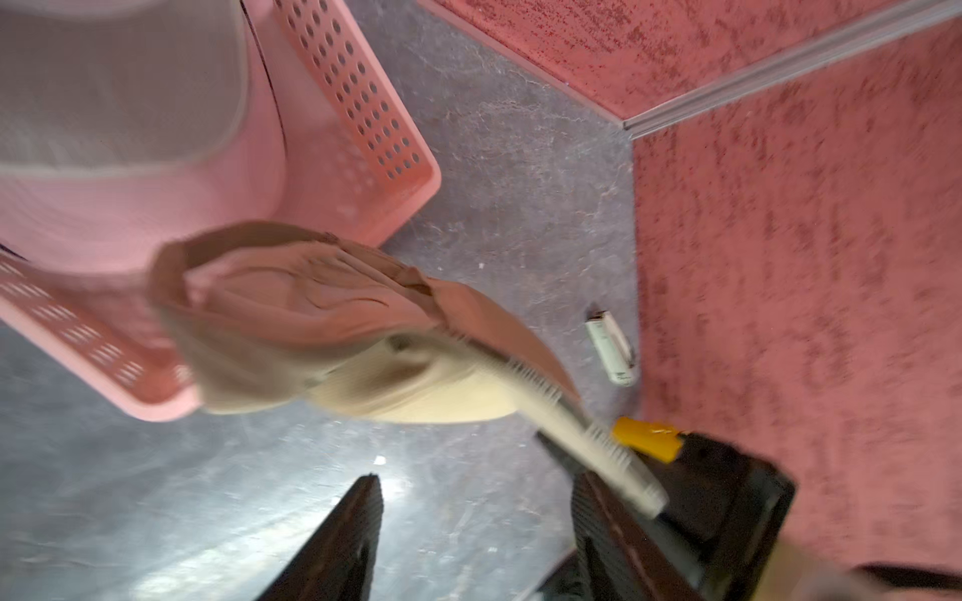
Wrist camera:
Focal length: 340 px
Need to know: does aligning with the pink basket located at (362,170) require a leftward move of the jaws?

Yes

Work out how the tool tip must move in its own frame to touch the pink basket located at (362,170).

Left: 0.113 m, then up: 0.043 m, then forward: 0.289 m

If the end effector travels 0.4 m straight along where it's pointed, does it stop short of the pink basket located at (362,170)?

No

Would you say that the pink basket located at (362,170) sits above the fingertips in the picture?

Yes

